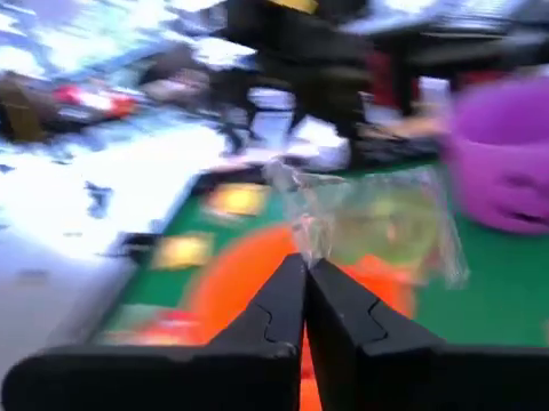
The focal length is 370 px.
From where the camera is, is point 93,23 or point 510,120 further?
point 93,23

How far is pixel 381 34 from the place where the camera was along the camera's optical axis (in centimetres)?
88.6

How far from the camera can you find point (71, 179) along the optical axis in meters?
3.727

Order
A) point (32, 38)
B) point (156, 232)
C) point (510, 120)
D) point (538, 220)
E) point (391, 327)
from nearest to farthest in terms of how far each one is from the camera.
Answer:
1. point (391, 327)
2. point (538, 220)
3. point (510, 120)
4. point (156, 232)
5. point (32, 38)

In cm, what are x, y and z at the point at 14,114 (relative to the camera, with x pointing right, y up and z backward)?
(-156.2, 54.5, -217.3)

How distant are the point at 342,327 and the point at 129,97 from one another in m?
2.415

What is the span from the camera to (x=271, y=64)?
1.052ft

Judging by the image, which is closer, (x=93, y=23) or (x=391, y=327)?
(x=391, y=327)

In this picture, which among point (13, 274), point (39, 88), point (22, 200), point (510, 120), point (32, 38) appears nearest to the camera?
point (510, 120)

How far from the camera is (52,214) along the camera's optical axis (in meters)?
3.240

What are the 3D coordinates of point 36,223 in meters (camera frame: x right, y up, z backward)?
(-2.096, -0.157, -3.185)

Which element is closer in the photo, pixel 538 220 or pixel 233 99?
pixel 233 99

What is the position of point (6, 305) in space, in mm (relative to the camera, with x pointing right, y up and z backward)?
(-1700, -635, -2281)

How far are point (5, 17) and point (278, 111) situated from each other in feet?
12.237

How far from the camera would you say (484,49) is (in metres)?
0.792

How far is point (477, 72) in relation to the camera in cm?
82.6

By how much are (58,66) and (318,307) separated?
3785 millimetres

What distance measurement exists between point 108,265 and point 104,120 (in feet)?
2.927

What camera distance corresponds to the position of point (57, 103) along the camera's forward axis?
86.62 inches

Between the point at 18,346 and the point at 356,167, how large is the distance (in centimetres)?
212.5

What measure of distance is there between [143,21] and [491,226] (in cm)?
340.6

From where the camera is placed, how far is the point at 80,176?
3633mm

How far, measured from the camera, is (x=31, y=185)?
378.1 centimetres
